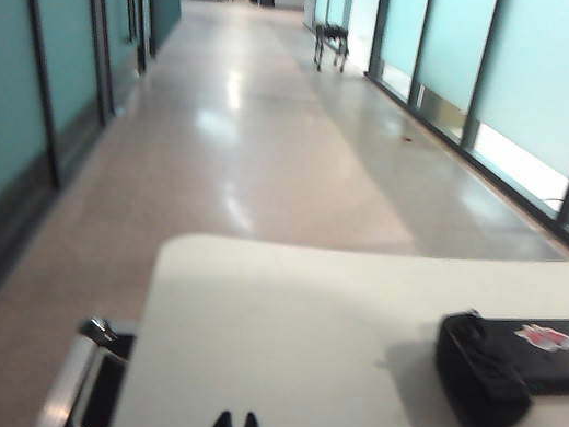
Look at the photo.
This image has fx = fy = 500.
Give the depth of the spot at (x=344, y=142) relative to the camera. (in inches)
120.2 in
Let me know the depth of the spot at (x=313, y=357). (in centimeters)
43.9 cm
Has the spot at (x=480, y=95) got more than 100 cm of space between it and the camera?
yes
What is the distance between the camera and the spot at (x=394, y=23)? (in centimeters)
401.3 cm
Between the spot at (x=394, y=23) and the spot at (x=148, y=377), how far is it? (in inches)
160.9 in
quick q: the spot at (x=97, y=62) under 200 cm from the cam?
no
